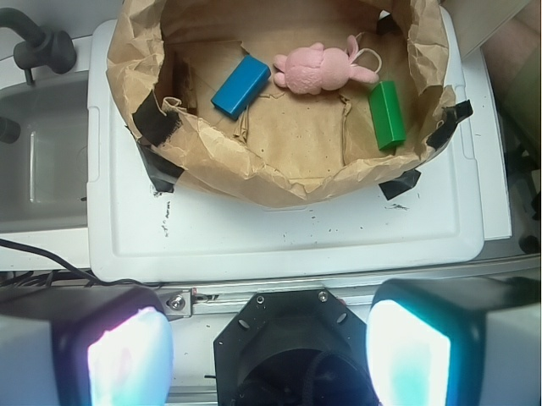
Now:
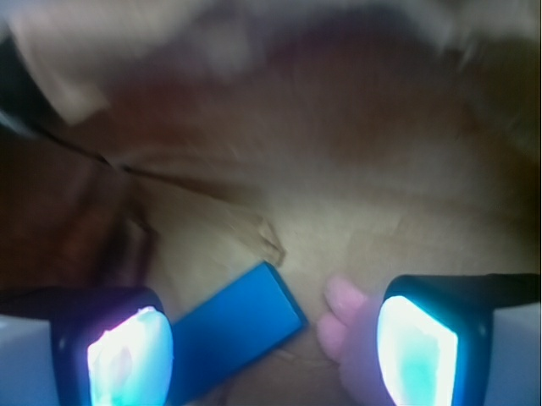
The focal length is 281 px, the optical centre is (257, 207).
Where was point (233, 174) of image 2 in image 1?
[219, 31]
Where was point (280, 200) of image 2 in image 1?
[243, 37]
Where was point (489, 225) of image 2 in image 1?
[329, 25]
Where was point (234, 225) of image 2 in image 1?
[226, 53]
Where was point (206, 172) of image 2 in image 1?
[206, 34]
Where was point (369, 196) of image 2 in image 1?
[279, 26]
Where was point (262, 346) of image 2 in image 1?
[256, 81]
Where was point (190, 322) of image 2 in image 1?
[224, 86]
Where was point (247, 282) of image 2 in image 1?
[242, 64]
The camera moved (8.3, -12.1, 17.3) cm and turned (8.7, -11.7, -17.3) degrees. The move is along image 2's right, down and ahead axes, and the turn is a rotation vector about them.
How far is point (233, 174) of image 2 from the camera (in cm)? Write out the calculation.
Match in image 1: (219, 31)
Lens distortion: too large to triangulate
Estimated depth ≈ 13.9 cm
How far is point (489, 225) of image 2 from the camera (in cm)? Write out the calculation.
Match in image 1: (329, 25)
Lens distortion: too large to triangulate
Estimated depth ≈ 11.6 cm
